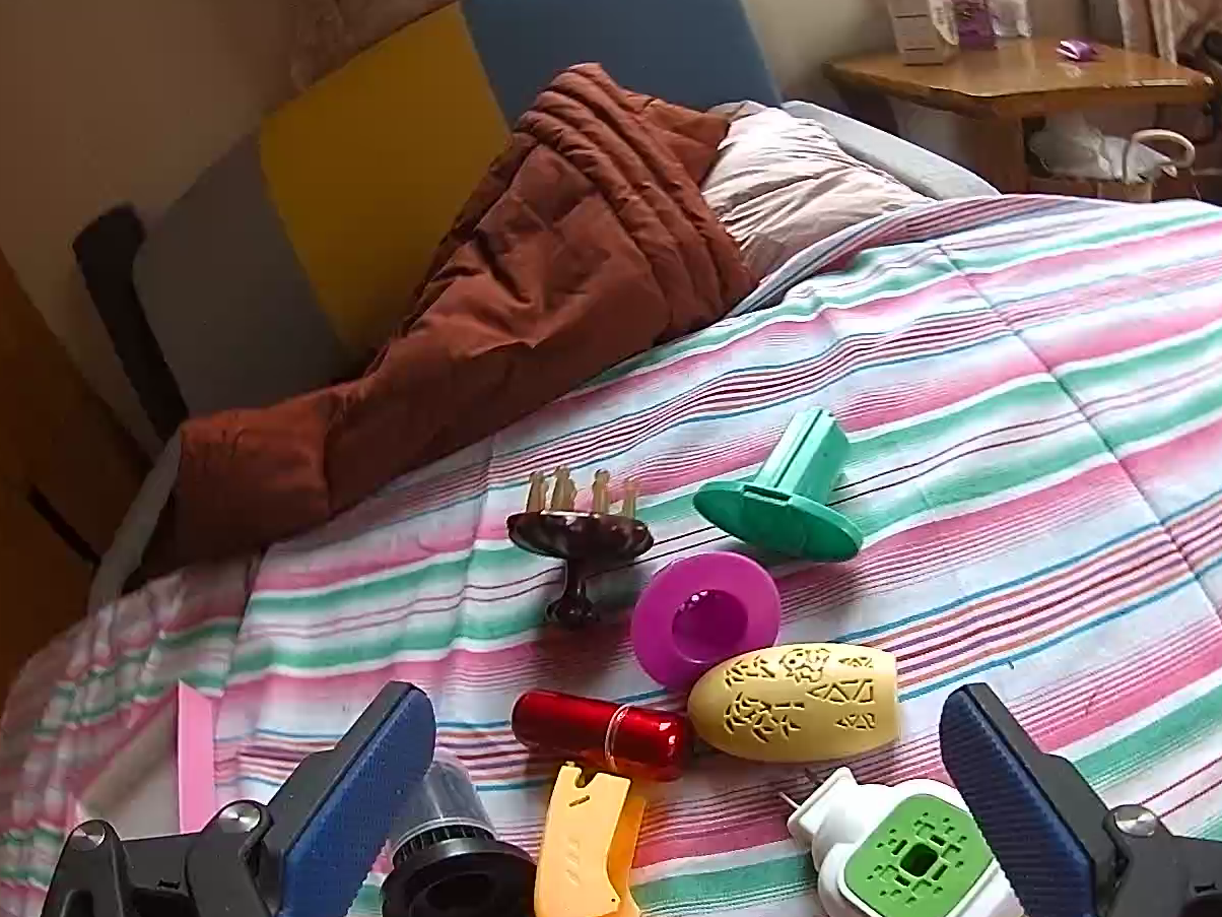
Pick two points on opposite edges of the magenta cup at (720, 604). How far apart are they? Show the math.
Real span ≈ 5.7 cm
Edge pixels: (634, 650), (771, 578)
Span in pixels = √((771 − 634)² + (650 − 578)²) = 155 px
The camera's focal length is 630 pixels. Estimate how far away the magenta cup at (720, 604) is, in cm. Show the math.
Depth = focal length × real span ÷ span in pixels = 630 × 5.7 ÷ 155 = 23.2 cm
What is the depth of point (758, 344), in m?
0.372
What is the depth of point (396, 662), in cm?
29.4
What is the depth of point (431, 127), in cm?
71.5
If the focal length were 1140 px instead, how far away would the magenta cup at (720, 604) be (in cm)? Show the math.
Depth = focal length × real span ÷ span in pixels = 1140 × 5.7 ÷ 155 = 41.9 cm
